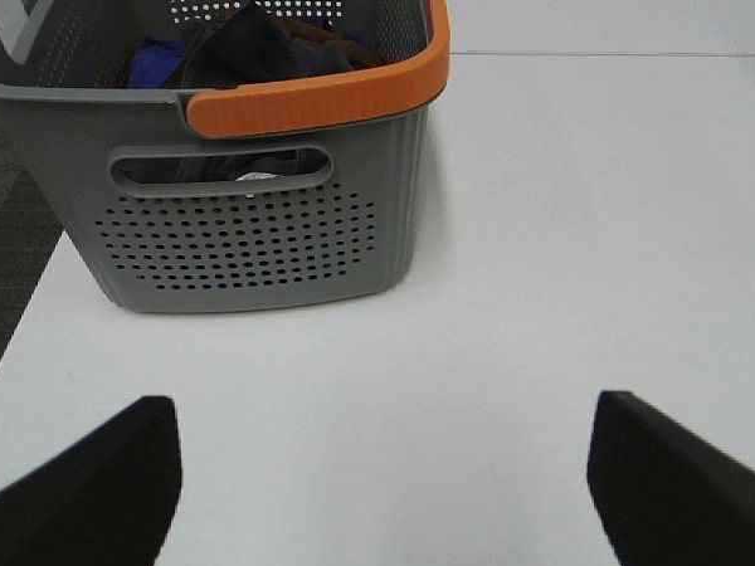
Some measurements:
How far must I push the gripper forward so the fingertips line up with the towel near (x=242, y=43)? Report lengths in meters. Format: JSON
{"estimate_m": 0.432}
Relative to the gripper, how far over to the left or right is the towel near (x=242, y=43)? Report lengths in meters. Format: JSON Positive means right.
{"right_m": -0.107}
